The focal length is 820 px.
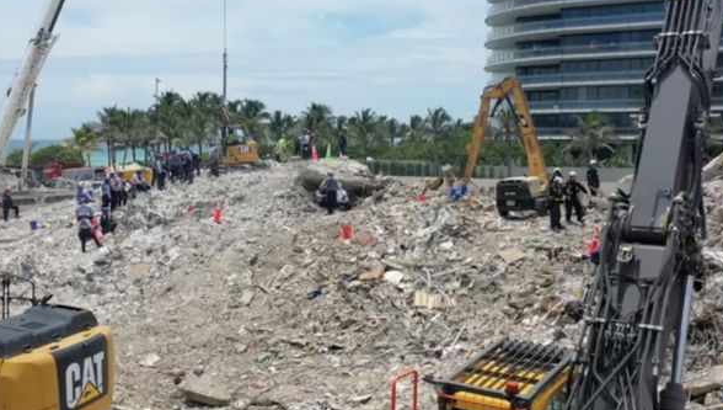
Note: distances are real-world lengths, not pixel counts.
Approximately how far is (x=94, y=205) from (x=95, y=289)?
19.3ft

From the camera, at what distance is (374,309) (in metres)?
15.3

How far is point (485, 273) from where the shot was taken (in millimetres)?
16075

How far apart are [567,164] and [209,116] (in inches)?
1060

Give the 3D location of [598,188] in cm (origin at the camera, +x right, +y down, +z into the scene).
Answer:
(670, -46, 2346)

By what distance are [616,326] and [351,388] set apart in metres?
6.22

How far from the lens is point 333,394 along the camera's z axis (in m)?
12.2

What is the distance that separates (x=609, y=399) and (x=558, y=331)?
6497 mm

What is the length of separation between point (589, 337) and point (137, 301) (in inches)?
510

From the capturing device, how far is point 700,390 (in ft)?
35.0

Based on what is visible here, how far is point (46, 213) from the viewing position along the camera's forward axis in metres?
28.6

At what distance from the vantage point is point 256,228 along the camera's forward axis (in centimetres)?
2118

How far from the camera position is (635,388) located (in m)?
6.54

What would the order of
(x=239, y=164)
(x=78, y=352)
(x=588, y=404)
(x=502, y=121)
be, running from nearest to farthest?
(x=588, y=404) → (x=78, y=352) → (x=239, y=164) → (x=502, y=121)

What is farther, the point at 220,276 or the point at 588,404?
the point at 220,276

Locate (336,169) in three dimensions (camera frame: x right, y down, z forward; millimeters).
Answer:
(-782, -1102, 25176)

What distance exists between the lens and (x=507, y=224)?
19.6 m

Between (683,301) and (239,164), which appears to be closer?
(683,301)

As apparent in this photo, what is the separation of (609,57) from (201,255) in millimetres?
54599

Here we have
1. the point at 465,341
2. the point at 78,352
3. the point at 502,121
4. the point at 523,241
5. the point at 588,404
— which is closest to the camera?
the point at 588,404

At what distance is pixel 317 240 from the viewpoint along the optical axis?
19.0m

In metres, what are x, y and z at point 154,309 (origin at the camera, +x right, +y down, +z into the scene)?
(-4.34, 2.19, 16.99)

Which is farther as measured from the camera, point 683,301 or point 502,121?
point 502,121
